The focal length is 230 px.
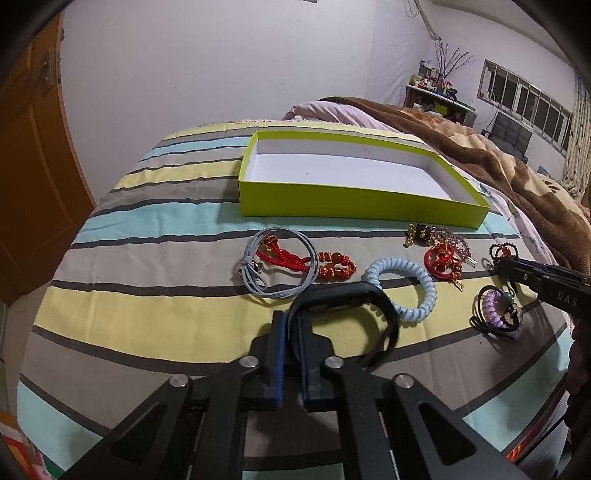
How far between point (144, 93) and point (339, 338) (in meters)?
1.271

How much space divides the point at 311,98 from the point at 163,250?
5.153 feet

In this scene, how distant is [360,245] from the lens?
0.578 ft

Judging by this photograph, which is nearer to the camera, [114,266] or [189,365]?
[189,365]

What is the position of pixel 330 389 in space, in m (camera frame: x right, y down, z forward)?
(0.013, 0.045, 0.069)

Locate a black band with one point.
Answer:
(341,303)

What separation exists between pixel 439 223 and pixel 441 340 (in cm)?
13.8

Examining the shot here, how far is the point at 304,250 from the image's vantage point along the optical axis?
169 mm

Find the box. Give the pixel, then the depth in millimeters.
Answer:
[354,205], 185 millimeters

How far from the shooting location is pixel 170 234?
0.569 feet

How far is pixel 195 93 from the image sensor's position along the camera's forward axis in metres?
0.871

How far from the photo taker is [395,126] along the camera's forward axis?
574 millimetres

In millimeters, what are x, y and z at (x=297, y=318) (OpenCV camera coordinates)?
(2, 31, 115)

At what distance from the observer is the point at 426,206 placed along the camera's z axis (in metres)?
0.186

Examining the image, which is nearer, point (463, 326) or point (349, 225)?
point (463, 326)

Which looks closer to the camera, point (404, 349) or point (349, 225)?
point (404, 349)

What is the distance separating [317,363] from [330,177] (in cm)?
21.5

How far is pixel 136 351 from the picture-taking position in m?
0.105

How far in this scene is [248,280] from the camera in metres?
0.142
